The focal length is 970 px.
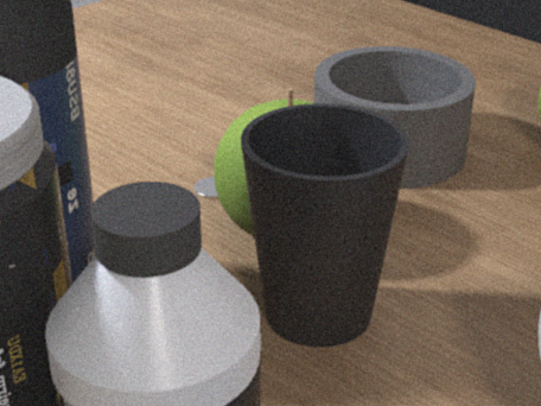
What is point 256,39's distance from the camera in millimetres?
730

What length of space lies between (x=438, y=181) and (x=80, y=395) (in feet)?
1.037

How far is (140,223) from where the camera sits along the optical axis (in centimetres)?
26.2

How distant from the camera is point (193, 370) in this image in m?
0.266

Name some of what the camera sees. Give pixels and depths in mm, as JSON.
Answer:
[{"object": "bottle", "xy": [156, 361], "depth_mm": 263}, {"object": "cup", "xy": [322, 216], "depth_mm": 375}]

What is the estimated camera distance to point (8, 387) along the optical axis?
307 millimetres

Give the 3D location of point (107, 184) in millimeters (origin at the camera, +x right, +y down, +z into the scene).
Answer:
(-90, -10, 540)

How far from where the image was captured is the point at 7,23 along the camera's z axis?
14.34 inches

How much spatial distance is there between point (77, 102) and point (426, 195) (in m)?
0.212

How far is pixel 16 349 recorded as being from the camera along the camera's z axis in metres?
0.303

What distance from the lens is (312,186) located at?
14.44 inches

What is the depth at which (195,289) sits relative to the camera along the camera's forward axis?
27.0 centimetres

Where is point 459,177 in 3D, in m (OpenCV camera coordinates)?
(0.108, -0.015, 0.549)
